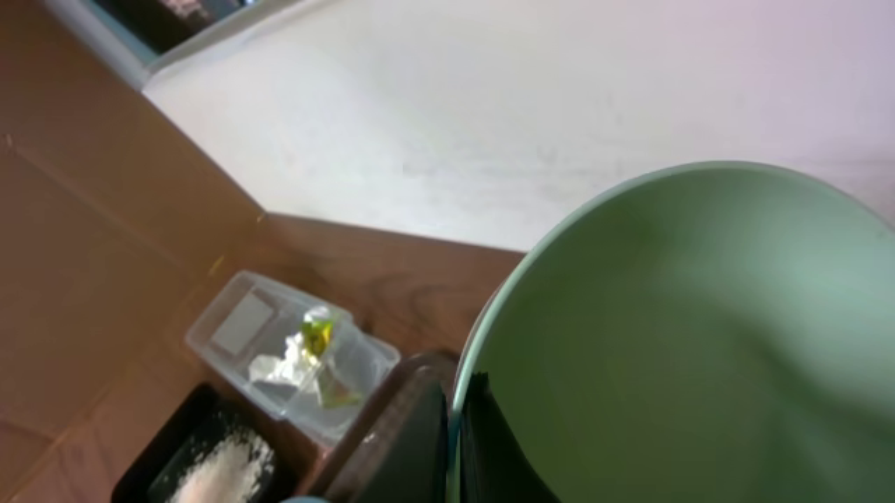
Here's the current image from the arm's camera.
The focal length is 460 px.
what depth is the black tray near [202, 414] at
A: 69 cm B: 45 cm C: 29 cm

A

